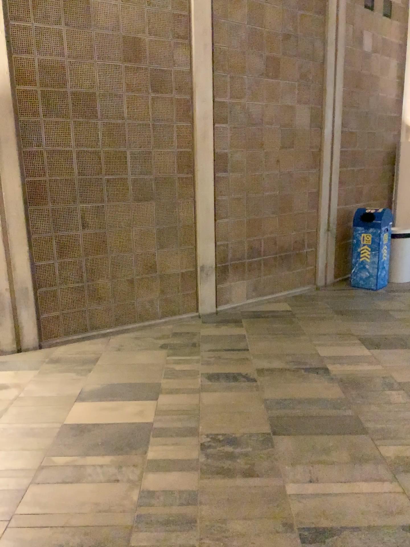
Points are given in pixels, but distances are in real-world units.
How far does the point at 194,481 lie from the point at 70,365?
1.85 m

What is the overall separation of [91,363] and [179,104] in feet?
8.67

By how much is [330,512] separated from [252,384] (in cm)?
137

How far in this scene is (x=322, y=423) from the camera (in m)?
2.93

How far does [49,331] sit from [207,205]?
206 centimetres

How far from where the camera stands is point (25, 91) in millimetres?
3832

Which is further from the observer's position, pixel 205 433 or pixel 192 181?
pixel 192 181

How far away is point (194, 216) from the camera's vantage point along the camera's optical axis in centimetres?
486

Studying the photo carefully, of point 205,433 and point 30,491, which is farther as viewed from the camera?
point 205,433

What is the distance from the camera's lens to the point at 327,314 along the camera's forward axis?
4.99 meters

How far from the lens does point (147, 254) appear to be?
15.4ft

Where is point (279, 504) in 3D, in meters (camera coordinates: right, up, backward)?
(0.37, -1.17, -2.24)

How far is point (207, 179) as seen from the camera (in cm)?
482

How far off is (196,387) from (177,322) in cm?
144

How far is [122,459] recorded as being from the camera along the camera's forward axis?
103 inches

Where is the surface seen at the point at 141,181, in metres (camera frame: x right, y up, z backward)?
(-0.63, 0.85, -4.50)

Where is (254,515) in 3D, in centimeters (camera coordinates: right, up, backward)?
(24, -119, -217)

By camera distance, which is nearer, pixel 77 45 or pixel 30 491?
pixel 30 491

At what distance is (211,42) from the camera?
4613mm

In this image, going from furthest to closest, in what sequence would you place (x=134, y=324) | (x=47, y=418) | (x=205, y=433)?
(x=134, y=324)
(x=47, y=418)
(x=205, y=433)

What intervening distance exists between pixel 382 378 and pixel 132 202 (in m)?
2.76

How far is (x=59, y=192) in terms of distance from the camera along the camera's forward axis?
4.14m

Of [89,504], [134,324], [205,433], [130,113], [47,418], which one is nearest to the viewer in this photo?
[89,504]
